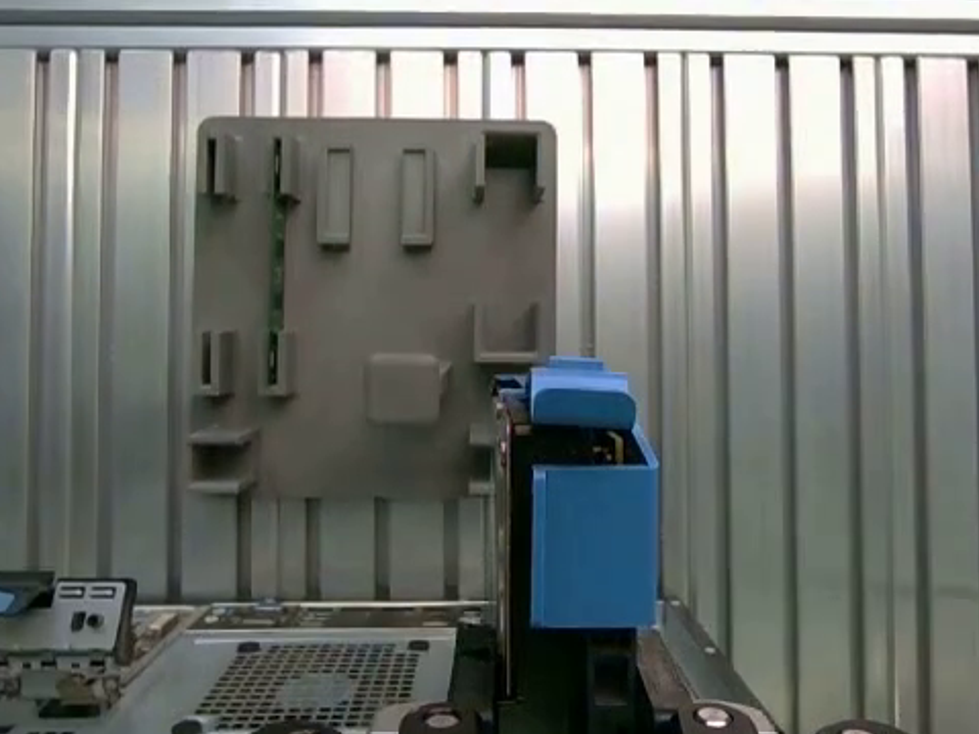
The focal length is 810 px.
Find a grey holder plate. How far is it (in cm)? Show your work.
Location: (375, 254)
Edge pixels: (370, 495), (376, 121)
Span in pixels = √((376 - 370)² + (495 - 121)²) = 374 px
Physical span ≈ 21.3 cm
Depth = focal length × physical span / span in pixels = 810 × 21.3 / 374 = 46.1 cm
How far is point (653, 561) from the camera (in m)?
0.12
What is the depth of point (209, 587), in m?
0.46
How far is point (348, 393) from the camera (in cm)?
45.8
